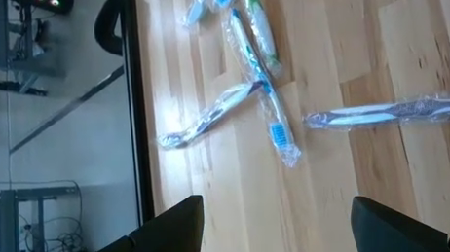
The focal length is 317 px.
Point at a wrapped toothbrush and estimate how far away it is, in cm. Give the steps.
Position in the image: (427, 106)
Edge pixels: (433, 96), (435, 121)
Span in the image = sqrt((435 - 433)^2 + (121 - 96)^2) = 25 px
Physical span ≈ 1.9 cm
Depth = focal length * physical span / span in the image = 317 * 1.9 / 25 = 24.1 cm
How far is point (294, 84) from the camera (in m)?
0.31
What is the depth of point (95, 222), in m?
2.67
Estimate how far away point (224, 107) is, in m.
0.35
